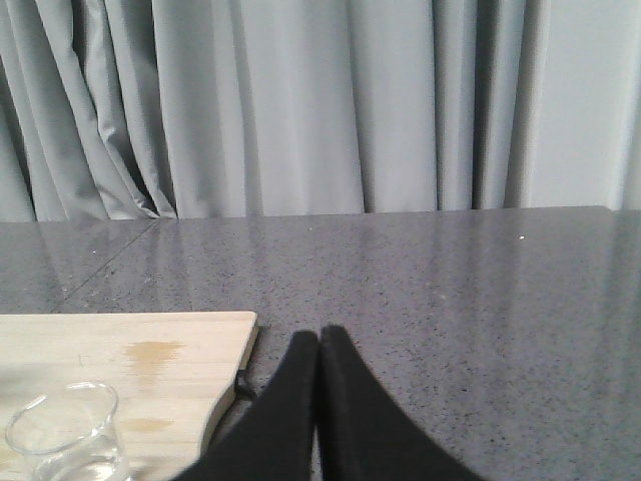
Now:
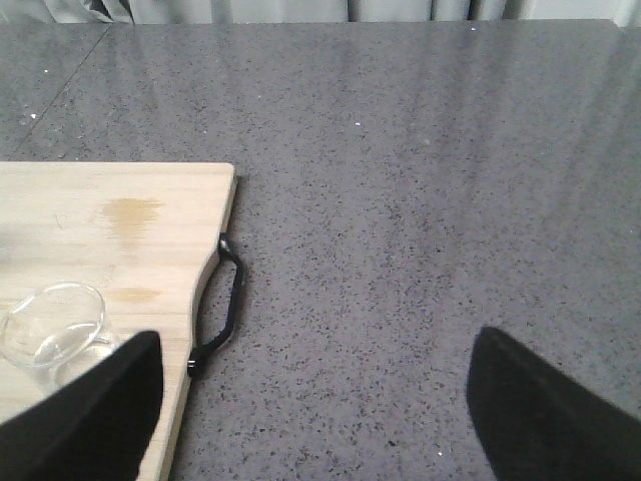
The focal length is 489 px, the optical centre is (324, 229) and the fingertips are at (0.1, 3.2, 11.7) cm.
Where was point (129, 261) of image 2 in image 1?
[145, 394]
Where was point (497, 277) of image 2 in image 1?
[529, 414]
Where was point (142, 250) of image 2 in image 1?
[159, 384]
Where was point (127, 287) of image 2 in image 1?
[139, 417]
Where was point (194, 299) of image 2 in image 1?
[206, 429]
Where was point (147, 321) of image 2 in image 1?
[155, 449]
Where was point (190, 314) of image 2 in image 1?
[200, 443]
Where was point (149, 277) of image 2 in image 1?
[163, 408]
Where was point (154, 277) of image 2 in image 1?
[168, 408]
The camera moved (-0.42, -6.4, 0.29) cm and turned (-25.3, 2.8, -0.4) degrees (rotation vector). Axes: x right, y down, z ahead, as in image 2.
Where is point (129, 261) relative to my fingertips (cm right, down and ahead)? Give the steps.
Match in image 1: (145, 394)
Lens distortion: small
Without the rotation = (145, 394) rotated by (25.3, -2.8, 0.4) degrees = (126, 172)
Disparity in y = 172 - 261 = -89 px
Pixels from centre = 172 - 229 = -57 px
Depth = (focal length · move down - pixels from centre · move ahead) / disparity = (489 · (-6.4) - (-57) · 0.29) / (-89) = (-3129.6 - (-16.53)) / (-89) = -3113.07 / (-89) = 35.0 cm
Right of the camera = (x - centre x) · depth / focal length = (129 - 324) · 35.0 / 489 = -14.0 cm
Down from the camera = (y - centre y) · depth / focal length = (261 - 229) · 35.0 / 489 = 2.3 cm
Offset = (right, down, depth) - fingertips = (-14.0, 2.3, 35.0) - (0.1, 3.2, 11.7) = (-14.1, -0.9, 23.3) cm
If I closed now, would that point be between the fingertips? no
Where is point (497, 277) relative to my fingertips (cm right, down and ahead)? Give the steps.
Match in image 1: (529, 414)
Lens distortion: small
Without the rotation = (529, 414) rotated by (25.3, -2.8, 0.4) degrees = (489, 190)
Disparity in y = 190 - 277 = -87 px
Pixels from centre = 190 - 229 = -39 px
Depth = (focal length · move down - pixels from centre · move ahead) / disparity = (489 · (-6.4) - (-39) · 0.29) / (-87) = (-3129.6 - (-11.31)) / (-87) = -3118.29 / (-87) = 35.8 cm
Right of the camera ≈ 12.6 cm
Down from the camera ≈ 3.4 cm
Offset = (right, down, depth) - fingertips = (12.6, 3.4, 35.8) - (0.1, 3.2, 11.7) = (12.5, 0.2, 24.1) cm
If I closed now, would that point be between the fingertips? no
